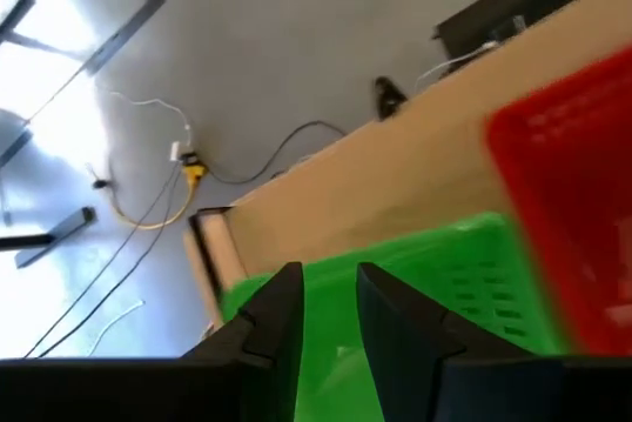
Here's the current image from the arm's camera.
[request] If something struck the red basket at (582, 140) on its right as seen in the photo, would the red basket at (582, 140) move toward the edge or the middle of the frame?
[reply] the middle
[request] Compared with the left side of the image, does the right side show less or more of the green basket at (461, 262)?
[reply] more
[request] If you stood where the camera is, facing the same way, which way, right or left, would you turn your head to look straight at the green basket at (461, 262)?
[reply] right
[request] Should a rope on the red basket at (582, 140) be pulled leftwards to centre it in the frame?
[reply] yes
